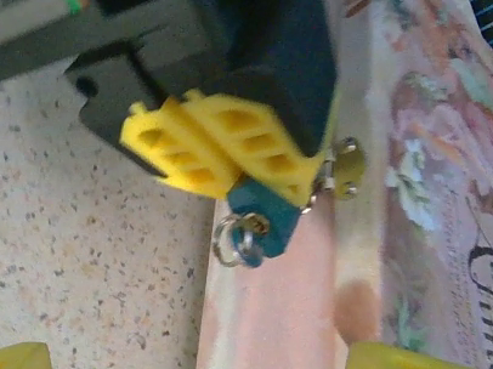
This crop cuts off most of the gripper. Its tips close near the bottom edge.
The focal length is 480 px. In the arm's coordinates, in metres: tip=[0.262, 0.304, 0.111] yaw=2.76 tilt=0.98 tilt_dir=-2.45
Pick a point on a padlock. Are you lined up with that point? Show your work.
Padlock: at (350, 169)
Going straight down, the gripper lands at: (37, 367)
Gap right in the picture ≈ 0.071 m
Gap up in the picture ≈ 0.063 m
Picture right, in the arm's axes = (cos(yaw), sin(yaw)) = (cos(2.76), sin(2.76)) = (-0.928, 0.372)
Picture up, in the arm's axes = (-sin(yaw), cos(yaw)) = (-0.372, -0.928)
Move = gap right × picture right + gap up × picture up = 0.071 × (-0.928, 0.372) + 0.063 × (-0.372, -0.928) = (-0.089, -0.032) m
Goal = tip + move = (0.262, 0.304) + (-0.089, -0.032) = (0.173, 0.272) m
Length of the move = √((-0.089)² + (-0.032)²) = 0.095 m
Lined up (within 0.02 m)? 0.095 ≥ 0.02, so no
